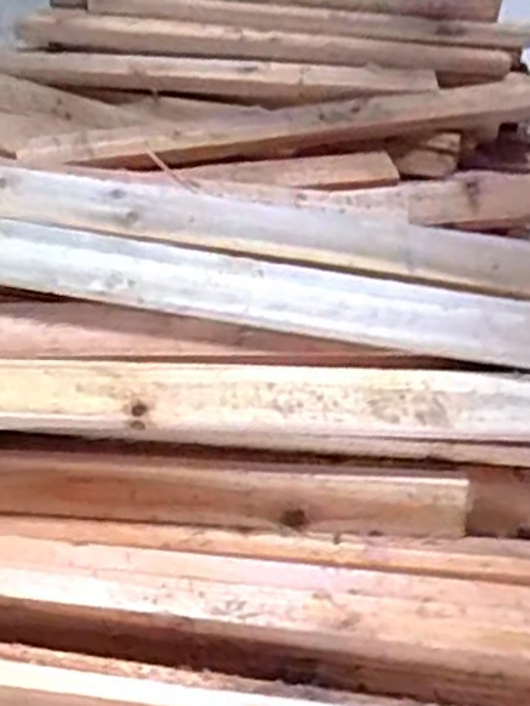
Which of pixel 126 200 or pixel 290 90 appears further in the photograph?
pixel 290 90

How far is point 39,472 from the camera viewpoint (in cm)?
56.0

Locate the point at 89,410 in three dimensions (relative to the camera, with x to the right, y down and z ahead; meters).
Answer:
(-0.113, 0.037, 0.534)

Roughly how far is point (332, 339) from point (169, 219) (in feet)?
0.49

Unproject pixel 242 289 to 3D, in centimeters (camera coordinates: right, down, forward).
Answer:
(-1.6, -4.2, 55.9)

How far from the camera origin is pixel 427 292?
0.58m

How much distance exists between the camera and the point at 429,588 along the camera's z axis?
526mm

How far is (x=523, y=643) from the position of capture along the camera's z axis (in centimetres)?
48.9

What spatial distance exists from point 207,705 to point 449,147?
0.59 m

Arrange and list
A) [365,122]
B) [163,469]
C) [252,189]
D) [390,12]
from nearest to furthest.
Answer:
[163,469], [252,189], [365,122], [390,12]

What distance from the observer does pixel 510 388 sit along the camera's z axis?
0.57 m

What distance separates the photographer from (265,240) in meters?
0.61

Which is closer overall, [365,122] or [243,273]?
[243,273]

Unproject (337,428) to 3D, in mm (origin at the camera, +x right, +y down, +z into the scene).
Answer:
(46, 49, 550)

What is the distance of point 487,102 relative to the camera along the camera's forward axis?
33.17 inches

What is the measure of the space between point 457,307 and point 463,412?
2.77 inches

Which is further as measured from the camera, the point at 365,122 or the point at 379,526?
the point at 365,122

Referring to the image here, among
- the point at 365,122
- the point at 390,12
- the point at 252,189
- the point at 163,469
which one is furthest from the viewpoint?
the point at 390,12

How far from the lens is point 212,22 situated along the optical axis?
872mm

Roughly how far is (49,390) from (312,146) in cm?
38.5

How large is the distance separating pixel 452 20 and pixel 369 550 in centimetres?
59.7

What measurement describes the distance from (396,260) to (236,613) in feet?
0.91

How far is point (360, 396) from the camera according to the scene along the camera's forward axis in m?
0.55
